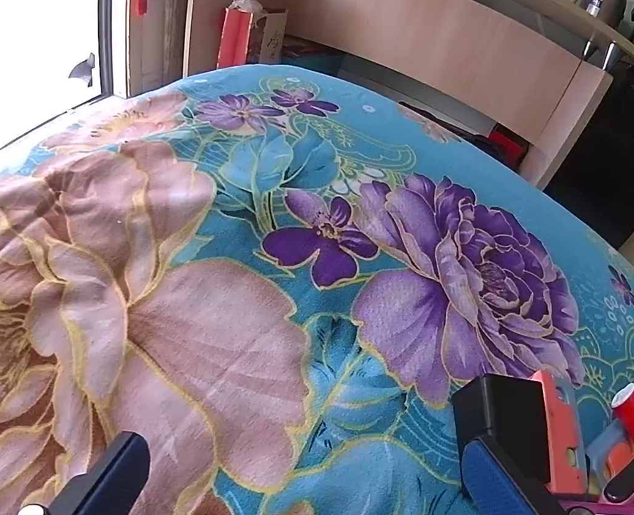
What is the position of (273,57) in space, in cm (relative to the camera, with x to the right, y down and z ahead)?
(-14.8, -73.5, 122.1)

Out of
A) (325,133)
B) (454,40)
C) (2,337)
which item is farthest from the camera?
(454,40)

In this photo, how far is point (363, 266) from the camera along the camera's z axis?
21.1 cm

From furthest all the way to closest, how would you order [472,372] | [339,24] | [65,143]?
[339,24], [65,143], [472,372]

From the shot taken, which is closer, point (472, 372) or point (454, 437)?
point (454, 437)

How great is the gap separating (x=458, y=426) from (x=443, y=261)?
110 millimetres

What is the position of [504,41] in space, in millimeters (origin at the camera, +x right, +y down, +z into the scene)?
(635, -776, 1026)

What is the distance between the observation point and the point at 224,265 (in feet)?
0.609

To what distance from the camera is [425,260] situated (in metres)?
0.228

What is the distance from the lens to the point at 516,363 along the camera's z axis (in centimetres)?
19.3

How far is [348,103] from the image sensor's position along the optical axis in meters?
0.371

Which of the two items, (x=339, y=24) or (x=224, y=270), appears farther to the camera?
(x=339, y=24)

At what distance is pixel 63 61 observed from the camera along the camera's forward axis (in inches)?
49.44

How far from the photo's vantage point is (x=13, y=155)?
0.697ft

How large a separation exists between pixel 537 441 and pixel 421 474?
0.056 metres

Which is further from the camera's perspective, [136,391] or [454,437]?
[454,437]

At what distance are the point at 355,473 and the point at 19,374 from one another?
0.498ft

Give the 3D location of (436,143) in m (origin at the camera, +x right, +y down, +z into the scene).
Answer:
(0.120, -0.120, 0.360)

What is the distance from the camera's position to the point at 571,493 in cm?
12.2

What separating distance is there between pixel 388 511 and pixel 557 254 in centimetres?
26.8

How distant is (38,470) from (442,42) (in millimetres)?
1476

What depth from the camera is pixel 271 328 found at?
6.65 inches

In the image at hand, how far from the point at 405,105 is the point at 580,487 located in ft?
4.206
